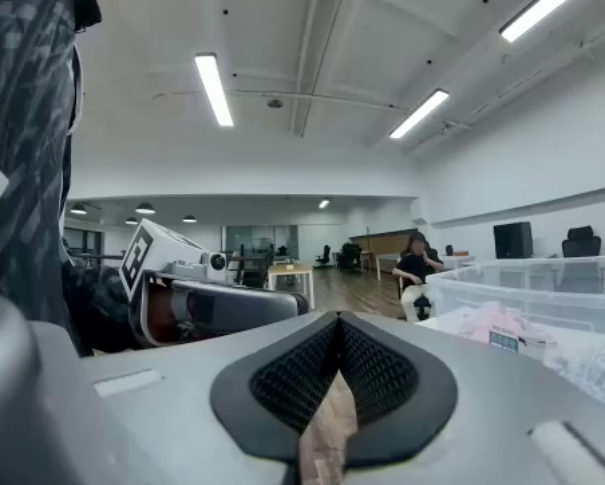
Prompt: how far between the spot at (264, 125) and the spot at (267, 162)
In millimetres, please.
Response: Close to 766 millimetres.

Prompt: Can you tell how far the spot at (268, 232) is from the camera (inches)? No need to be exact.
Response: The spot at (268, 232) sits about 224 inches away.

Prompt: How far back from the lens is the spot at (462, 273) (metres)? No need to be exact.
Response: It's about 0.59 metres away.

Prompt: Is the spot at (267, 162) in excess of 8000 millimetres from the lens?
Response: No.

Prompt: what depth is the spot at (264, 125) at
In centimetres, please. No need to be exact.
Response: That's 349 centimetres.

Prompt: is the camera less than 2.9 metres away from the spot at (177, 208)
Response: No.

